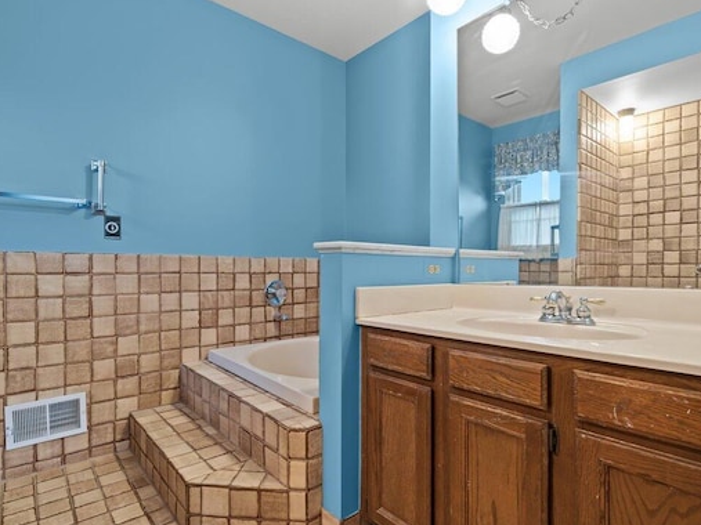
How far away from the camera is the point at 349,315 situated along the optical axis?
1403mm

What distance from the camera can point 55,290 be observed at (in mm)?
1739

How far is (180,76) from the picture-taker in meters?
2.12

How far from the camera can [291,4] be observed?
7.26 ft

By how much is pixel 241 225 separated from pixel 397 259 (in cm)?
114

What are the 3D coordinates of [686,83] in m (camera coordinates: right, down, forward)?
(1.06, -0.56, 1.27)

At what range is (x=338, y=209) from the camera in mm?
2751

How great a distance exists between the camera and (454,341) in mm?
1133

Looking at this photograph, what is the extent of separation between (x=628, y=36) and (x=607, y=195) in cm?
55

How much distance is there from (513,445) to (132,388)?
5.85 feet

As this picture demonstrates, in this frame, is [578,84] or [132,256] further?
[132,256]

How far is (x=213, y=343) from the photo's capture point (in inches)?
86.7

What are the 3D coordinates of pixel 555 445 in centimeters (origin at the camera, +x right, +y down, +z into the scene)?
(47, 42, 91)

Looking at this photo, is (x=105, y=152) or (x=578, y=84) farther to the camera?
(x=105, y=152)

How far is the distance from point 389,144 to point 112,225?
1.56m

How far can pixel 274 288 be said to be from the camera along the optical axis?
7.84ft

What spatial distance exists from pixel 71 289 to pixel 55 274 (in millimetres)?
89

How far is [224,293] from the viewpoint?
2.25m

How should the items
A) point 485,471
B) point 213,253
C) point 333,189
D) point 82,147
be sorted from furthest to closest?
point 333,189, point 213,253, point 82,147, point 485,471

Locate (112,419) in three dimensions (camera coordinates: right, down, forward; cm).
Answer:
(-115, 76, 187)

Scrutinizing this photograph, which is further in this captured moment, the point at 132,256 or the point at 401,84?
the point at 401,84

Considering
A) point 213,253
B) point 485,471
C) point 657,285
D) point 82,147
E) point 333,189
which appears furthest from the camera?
point 333,189

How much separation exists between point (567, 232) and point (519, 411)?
33.4 inches
